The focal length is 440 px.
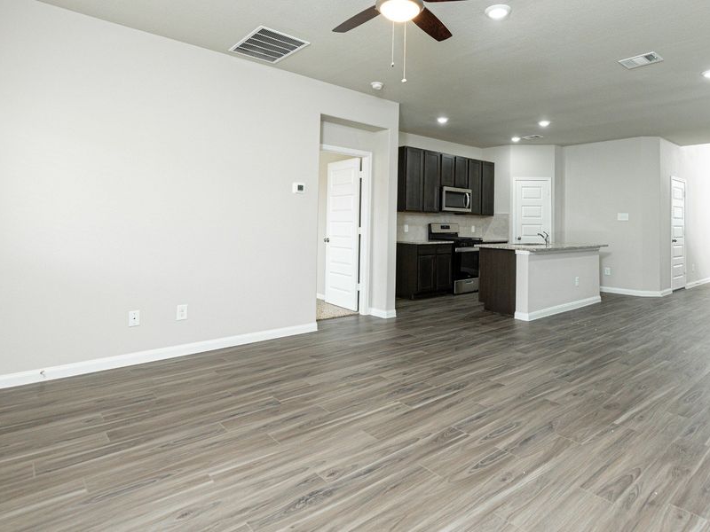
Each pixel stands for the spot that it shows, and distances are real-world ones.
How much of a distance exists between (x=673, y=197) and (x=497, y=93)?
463cm

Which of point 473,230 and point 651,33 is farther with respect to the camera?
point 473,230

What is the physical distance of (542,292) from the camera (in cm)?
540

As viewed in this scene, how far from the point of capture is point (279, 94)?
14.5 ft

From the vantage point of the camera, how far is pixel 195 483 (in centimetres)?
200

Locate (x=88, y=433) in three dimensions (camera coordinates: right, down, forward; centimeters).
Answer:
(-146, 92, 257)

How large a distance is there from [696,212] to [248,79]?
8757mm

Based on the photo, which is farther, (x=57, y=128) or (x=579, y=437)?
(x=57, y=128)

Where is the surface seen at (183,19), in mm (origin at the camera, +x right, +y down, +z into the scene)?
(-1285, -1871, 3457)

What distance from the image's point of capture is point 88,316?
3596mm

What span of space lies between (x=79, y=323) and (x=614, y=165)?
7.81m

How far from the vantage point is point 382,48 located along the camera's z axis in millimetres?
3760

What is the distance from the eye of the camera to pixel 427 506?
174 centimetres

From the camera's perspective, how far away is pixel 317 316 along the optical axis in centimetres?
555

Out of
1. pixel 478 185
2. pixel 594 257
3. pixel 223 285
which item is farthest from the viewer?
pixel 478 185

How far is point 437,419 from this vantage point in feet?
8.33

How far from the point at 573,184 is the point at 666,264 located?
2.10m

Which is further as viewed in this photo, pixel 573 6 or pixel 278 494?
pixel 573 6

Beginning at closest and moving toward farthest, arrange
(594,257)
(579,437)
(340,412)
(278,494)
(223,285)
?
(278,494)
(579,437)
(340,412)
(223,285)
(594,257)

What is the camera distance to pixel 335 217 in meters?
6.20

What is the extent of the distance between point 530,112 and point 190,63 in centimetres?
409

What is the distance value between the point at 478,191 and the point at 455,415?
234 inches

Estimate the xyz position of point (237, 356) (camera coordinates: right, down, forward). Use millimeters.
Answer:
(-1006, 793, 3923)
